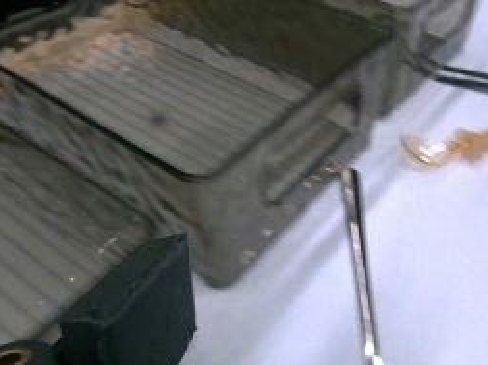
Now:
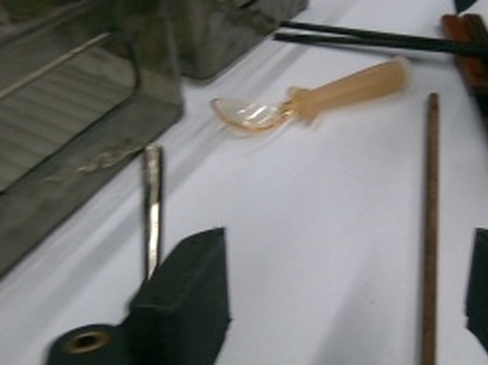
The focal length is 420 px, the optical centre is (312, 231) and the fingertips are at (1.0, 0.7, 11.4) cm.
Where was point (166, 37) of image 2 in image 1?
[375, 87]
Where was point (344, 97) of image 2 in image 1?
out of view
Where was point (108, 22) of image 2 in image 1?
[354, 81]
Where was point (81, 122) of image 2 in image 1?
[319, 152]
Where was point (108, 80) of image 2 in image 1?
[332, 121]
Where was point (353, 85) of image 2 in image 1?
out of view
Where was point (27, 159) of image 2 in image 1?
[292, 178]
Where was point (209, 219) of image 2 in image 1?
[399, 236]
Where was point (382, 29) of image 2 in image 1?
out of view
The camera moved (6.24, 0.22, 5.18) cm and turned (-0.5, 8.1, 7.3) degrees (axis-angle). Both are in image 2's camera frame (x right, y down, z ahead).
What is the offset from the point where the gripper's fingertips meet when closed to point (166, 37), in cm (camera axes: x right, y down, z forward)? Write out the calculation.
Match in image 1: (375, 87)
Lens distortion: small
Without the rotation = (375, 87) rotated by (0.5, -8.1, -7.3) degrees = (297, 81)
Shift in x = 297 - 166 = 131 px
Pixels from centre = 297 - 312 = -15 px
Depth = (focal length * move right - pixels from centre * move ahead) / shift = (420 * 6.24 - (-15) * 5.18) / 131 = (2620.8 - (-77.7)) / 131 = 2698.5 / 131 = 20.6 cm
Right of the camera = (x - centre x) * depth / focal length = (166 - 312) * 20.6 / 420 = -7.2 cm
Down from the camera = (y - centre y) * depth / focal length = (37 - 231) * 20.6 / 420 = -9.5 cm
Offset = (right, down, depth) - fingertips = (-7.2, -9.5, 20.6) - (1.0, 0.7, 11.4) = (-8.2, -10.2, 9.2) cm
Would the fingertips close on that exact spot? no
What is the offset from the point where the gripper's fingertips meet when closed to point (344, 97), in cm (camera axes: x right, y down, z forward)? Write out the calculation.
Match in image 1: out of view, so can't triangulate
Estimated depth ~ 24.8 cm
Right of the camera = (x - centre x) * depth / focal length = (344 - 312) * 24.8 / 420 = 1.9 cm
Down from the camera = (y - centre y) * depth / focal length = (97 - 231) * 24.8 / 420 = -7.9 cm
Offset = (right, down, depth) - fingertips = (1.9, -7.9, 24.8) - (1.0, 0.7, 11.4) = (0.9, -8.6, 13.4) cm
Would the fingertips close on that exact spot? no
